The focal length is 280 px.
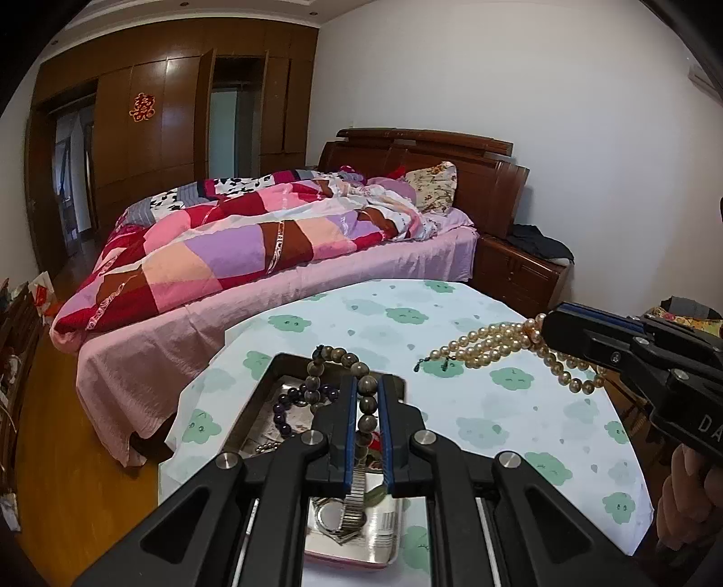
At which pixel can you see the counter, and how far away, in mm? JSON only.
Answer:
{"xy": [520, 407], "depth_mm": 305}

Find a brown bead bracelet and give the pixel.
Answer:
(368, 385)

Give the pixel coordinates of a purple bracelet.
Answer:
[286, 403]

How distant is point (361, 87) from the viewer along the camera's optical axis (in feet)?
6.890

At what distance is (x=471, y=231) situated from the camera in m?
1.477

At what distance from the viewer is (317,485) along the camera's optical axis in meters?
0.065

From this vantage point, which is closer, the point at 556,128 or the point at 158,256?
the point at 158,256

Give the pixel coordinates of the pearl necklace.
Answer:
[488, 346]

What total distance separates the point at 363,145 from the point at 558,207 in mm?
1703

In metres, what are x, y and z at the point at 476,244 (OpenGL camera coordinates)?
(0.649, 0.384, -1.488)

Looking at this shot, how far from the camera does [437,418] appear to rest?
29.4 cm

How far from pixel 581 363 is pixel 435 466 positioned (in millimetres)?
88

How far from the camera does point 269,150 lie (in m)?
2.695

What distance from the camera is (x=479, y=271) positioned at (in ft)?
4.992

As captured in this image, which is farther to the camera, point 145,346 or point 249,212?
point 249,212

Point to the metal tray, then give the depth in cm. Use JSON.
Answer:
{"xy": [253, 407], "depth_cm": 24.7}

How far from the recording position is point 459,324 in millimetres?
443

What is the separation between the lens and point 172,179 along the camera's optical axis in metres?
2.165

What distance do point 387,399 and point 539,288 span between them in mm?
1471

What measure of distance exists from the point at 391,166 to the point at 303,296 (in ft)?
5.088

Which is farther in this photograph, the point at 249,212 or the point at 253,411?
the point at 249,212

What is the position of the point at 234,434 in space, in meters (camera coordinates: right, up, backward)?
(-0.113, -0.108, -0.206)

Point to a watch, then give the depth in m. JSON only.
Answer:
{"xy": [344, 510], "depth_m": 0.178}
